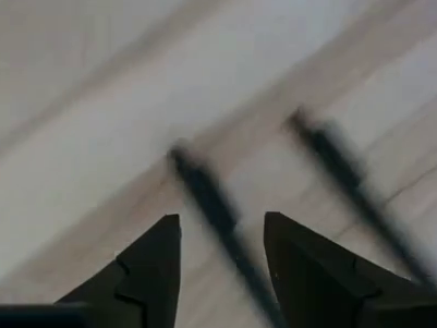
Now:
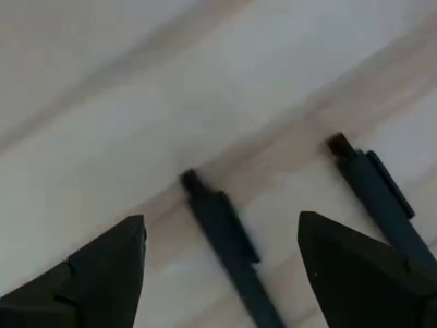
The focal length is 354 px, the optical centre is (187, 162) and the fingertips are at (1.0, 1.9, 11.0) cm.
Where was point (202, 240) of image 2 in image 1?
[191, 206]
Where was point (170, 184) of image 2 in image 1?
[161, 156]
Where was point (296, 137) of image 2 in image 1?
[267, 113]
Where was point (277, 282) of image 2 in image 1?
[255, 240]
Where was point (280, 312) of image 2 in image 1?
[257, 268]
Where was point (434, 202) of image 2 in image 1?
[388, 161]
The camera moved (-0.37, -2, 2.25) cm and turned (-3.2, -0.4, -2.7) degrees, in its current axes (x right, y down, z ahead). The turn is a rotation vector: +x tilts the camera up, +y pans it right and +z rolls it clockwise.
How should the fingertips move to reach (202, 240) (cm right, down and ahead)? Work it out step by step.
In image 1: (191, 206)
Lens distortion: small
Corrected for the turn = (191, 206) rotated by (3.2, 0.4, 2.7) degrees = (192, 186)
Parallax in y = 186 − 240 = -54 px
Pixels from centre = 186 − 162 = 24 px
Depth = (focal length × move down − pixels from centre × move ahead) ÷ parallax = (354 × (-2) − 24 × 2.25) ÷ (-54) = (-708 − 54) ÷ (-54) = -762 ÷ (-54) = 14.1 cm
Right of the camera = (x − centre x) × depth ÷ focal length = (202 − 187) × 14.1 ÷ 354 = 0.6 cm
Down from the camera = (y − centre y) × depth ÷ focal length = (240 − 162) × 14.1 ÷ 354 = 3.1 cm
From the fingertips = (right, down, depth) − fingertips = (0.6, 3.1, 14.1) − (1.0, 1.9, 11.0) = (-0.4, 1.2, 3.1) cm
Between the fingers? no
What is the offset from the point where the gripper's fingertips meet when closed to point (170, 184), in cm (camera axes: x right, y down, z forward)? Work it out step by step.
In image 1: (161, 156)
Lens distortion: small
Corrected for the turn = (161, 156) rotated by (3.2, 0.4, 2.7) degrees = (164, 135)
Parallax in y = 135 − 184 = -49 px
Pixels from centre = 135 − 162 = -27 px
Depth = (focal length × move down − pixels from centre × move ahead) ÷ parallax = (354 × (-2) − (-27) × 2.25) ÷ (-49) = (-708 − (-60.75)) ÷ (-49) = -647.25 ÷ (-49) = 13.2 cm
Right of the camera = (x − centre x) × depth ÷ focal length = (170 − 187) × 13.2 ÷ 354 = -0.6 cm
Down from the camera = (y − centre y) × depth ÷ focal length = (184 − 162) × 13.2 ÷ 354 = 0.8 cm
From the fingertips = (right, down, depth) − fingertips = (-0.6, 0.8, 13.2) − (1.0, 1.9, 11.0) = (-1.6, -1.1, 2.2) cm
Between the fingers? no
